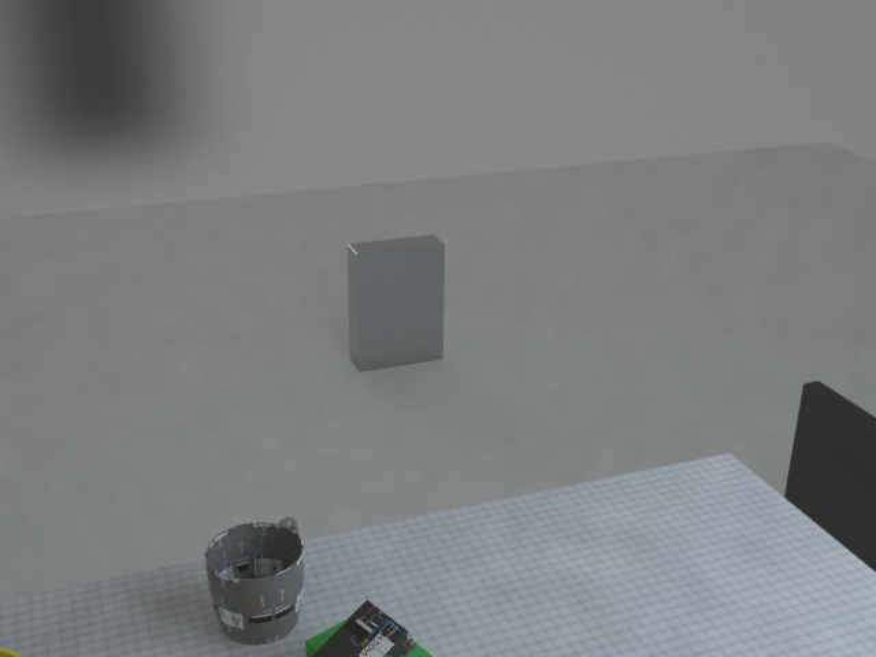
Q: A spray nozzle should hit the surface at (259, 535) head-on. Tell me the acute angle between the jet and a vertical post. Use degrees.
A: 89 deg.
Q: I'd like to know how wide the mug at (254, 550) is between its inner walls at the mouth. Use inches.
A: 3.2 in.
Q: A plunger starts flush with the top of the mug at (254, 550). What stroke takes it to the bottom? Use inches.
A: 2.8 in.
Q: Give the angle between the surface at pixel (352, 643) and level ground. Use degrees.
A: 25 deg.
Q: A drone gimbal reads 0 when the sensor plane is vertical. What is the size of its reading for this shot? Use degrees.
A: 24 deg.
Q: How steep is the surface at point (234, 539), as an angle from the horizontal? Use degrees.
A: 89 deg.
